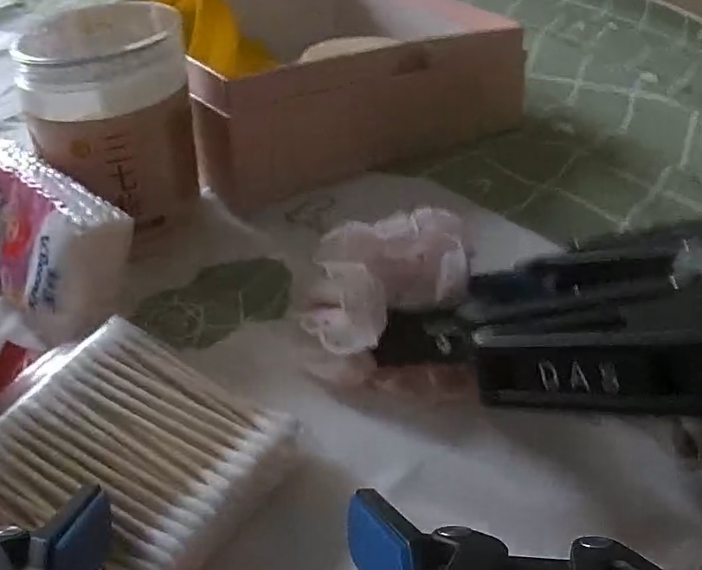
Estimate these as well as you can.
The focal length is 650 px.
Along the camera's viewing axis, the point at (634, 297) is 15.3 centimetres out.
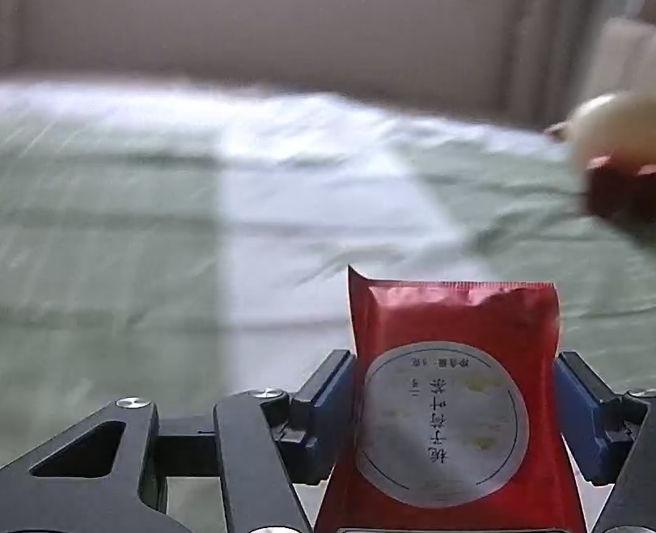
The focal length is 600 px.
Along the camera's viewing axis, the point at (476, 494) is 11.6 centimetres out.
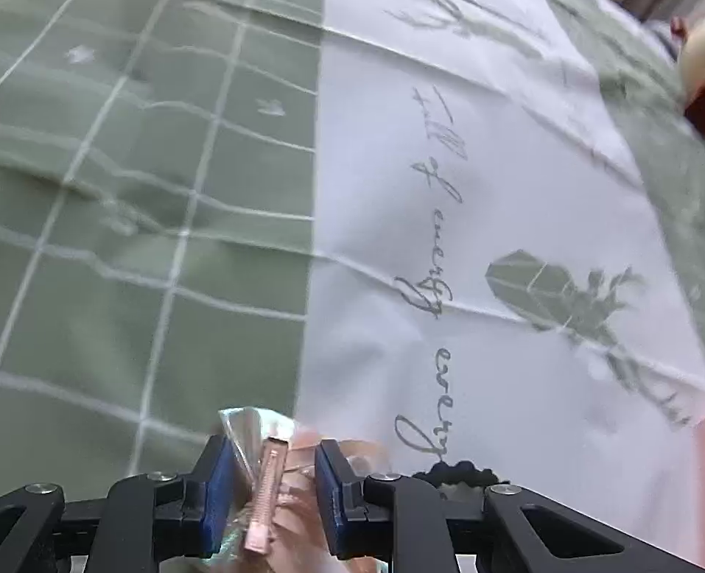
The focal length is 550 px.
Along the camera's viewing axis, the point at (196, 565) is 12.1 centimetres out.
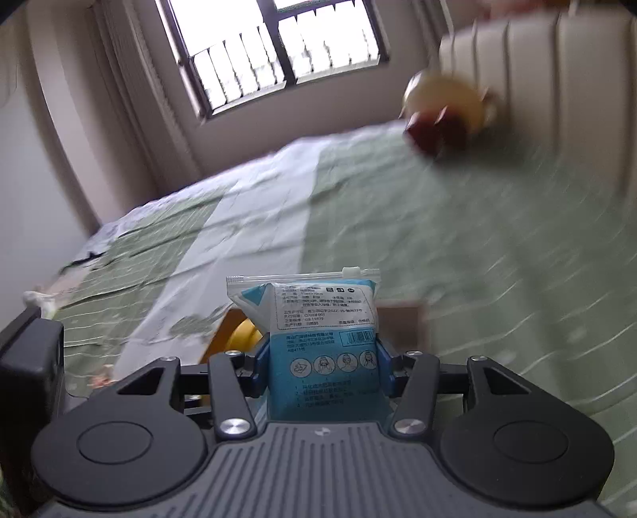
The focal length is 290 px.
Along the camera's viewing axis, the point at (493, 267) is 30.8 centimetres out.
